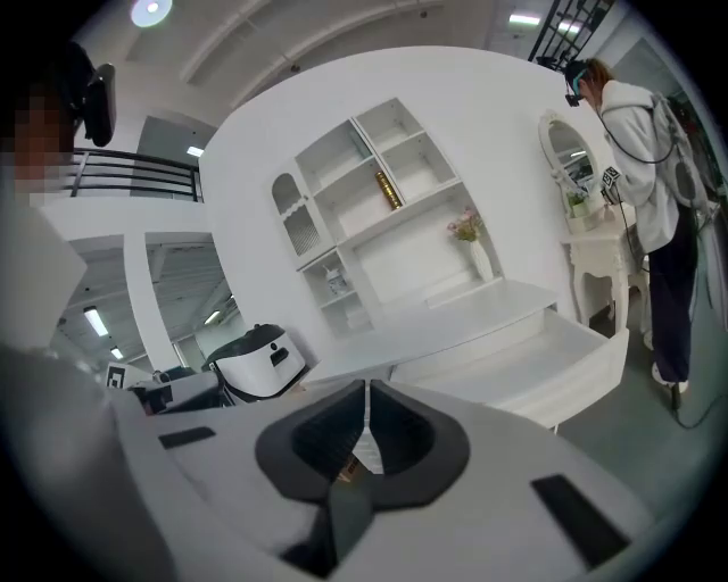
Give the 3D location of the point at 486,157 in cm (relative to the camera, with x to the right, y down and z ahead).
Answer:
(74.4, -85.1, 76.7)

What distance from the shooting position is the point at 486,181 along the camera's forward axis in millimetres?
806

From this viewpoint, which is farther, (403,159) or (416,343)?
(403,159)

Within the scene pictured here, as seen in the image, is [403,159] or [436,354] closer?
[436,354]

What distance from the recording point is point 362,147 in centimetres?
77.1

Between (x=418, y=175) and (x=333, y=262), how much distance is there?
75.9cm

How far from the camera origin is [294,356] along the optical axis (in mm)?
1157

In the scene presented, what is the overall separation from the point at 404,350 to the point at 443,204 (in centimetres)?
88.6

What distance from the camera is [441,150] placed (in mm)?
652

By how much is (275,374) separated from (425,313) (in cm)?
97.1

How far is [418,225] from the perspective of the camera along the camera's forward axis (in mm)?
995

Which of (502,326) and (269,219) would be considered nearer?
(502,326)

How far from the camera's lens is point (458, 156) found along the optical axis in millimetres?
813

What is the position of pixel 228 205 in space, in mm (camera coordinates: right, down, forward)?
(-1416, -910, 1356)

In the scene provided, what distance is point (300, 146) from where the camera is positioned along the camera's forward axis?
1.034 meters

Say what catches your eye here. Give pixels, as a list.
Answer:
- drawer [535,354]

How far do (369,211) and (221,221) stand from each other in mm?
1636

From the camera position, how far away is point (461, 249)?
3.130ft
